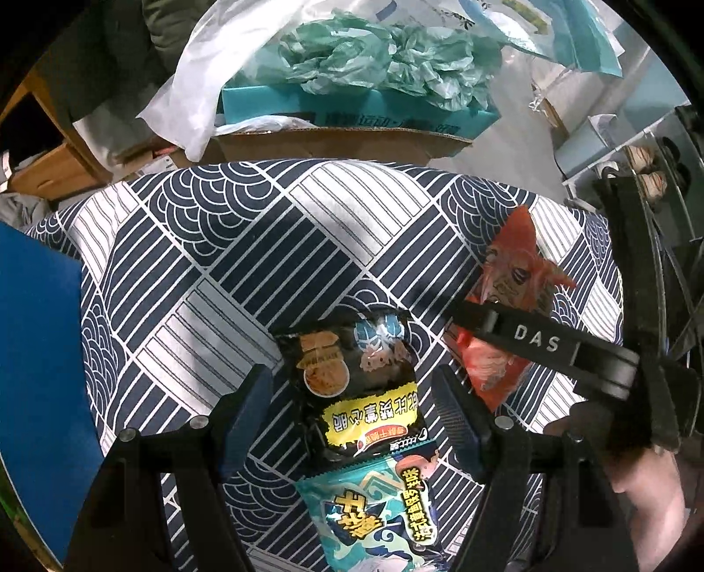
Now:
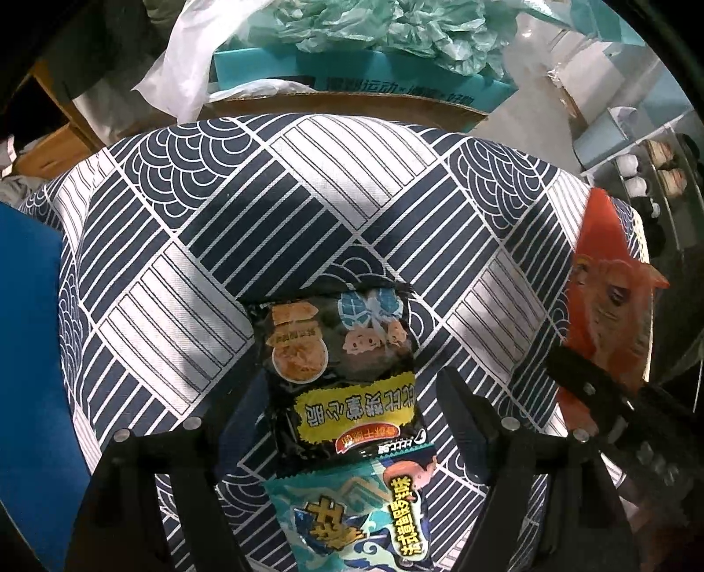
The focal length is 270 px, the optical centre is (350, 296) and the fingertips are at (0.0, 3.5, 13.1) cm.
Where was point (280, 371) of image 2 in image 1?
[311, 388]
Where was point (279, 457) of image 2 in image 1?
[308, 460]
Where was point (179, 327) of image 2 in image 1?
[215, 354]
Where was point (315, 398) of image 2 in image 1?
[340, 408]
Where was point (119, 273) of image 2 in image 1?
[154, 306]
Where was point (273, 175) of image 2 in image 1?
[293, 220]
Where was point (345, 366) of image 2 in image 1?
[362, 381]
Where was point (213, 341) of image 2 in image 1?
[247, 365]
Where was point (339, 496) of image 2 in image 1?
[361, 489]
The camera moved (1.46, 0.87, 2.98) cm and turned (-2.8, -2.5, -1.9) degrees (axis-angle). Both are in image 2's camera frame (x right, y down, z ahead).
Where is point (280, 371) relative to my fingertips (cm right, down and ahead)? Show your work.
Match in image 1: (311, 388)
Lens distortion: small
Corrected for the turn = (311, 388) rotated by (2.8, 2.5, 1.9) degrees = (321, 372)
Disparity in x = 321 - 280 = 41 px
Pixels from centre = 321 - 350 = -29 px
Depth = (focal length * move right - pixels from centre * move ahead) / disparity = (270 * 1.46 - (-29) * 2.98) / 41 = (394.2 - (-86.42)) / 41 = 480.62 / 41 = 11.7 cm
Right of the camera: about -3.2 cm
Down from the camera: about 3.4 cm
From the fingertips = (right, down, depth) - fingertips = (-3.2, 3.4, 11.7) - (0.0, 3.5, 13.1) = (-3.2, -0.1, -1.4) cm
Is that point where the fingertips would close? maybe
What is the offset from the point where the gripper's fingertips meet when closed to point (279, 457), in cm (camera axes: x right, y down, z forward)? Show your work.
Match in image 1: (308, 460)
Lens distortion: too large to triangulate
Depth: about 11.7 cm
Right of the camera: about -3.6 cm
Down from the camera: about 8.2 cm
From the fingertips = (right, down, depth) - fingertips = (-3.6, 8.2, 11.7) - (0.0, 3.5, 13.1) = (-3.6, 4.7, -1.4) cm
Is that point where the fingertips would close? no
